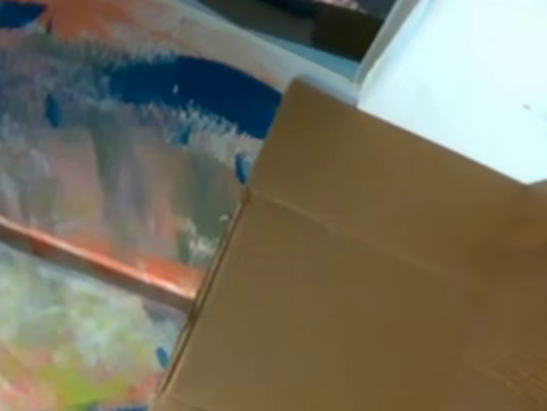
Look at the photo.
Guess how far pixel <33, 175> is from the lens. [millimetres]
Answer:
About 1179 mm.
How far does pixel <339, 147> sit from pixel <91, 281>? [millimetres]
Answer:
I'd say 492 mm.
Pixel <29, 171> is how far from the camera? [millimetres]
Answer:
It's roughly 1179 mm from the lens.
